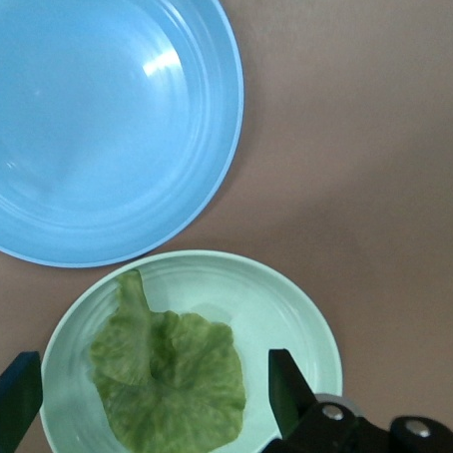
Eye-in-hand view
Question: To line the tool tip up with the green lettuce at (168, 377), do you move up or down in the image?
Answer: down

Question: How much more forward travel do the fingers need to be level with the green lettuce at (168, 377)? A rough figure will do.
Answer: 9 cm

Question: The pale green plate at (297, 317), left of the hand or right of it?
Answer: right

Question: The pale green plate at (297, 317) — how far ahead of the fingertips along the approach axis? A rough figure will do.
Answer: 9 cm

